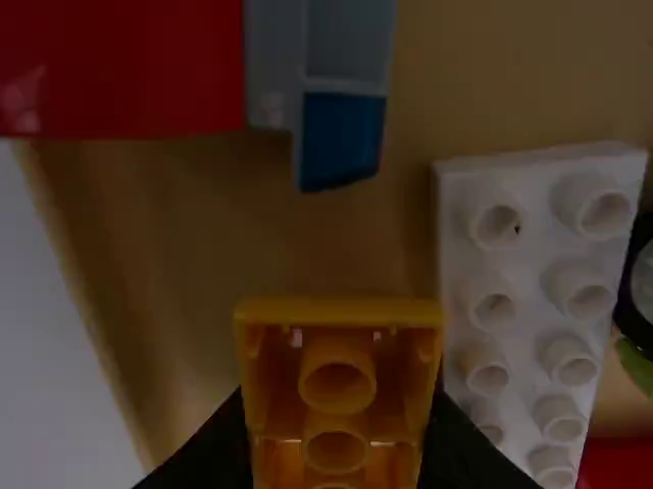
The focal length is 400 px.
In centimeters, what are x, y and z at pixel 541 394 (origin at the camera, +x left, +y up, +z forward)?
(-4.2, -3.0, 8.0)

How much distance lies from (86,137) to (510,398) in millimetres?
85

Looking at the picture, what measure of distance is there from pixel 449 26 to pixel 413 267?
4.2cm

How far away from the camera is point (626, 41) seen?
0.061 meters

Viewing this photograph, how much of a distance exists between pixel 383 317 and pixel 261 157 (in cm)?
3.5

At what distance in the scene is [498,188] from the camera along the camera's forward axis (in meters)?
0.063

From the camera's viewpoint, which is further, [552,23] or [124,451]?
[124,451]

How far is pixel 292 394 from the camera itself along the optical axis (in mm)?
73

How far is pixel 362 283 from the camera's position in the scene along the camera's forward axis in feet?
0.266

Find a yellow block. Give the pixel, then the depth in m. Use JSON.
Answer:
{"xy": [337, 341], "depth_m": 0.066}

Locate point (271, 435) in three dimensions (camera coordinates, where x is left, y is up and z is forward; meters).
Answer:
(0.011, -0.033, 0.069)

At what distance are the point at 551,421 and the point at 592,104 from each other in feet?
0.197

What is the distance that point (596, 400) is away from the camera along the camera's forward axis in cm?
9.1

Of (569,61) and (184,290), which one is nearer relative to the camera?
(569,61)

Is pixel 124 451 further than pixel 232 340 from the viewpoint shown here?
Yes

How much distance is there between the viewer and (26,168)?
0.219 ft

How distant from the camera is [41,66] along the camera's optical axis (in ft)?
0.134

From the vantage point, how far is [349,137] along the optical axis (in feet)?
0.182
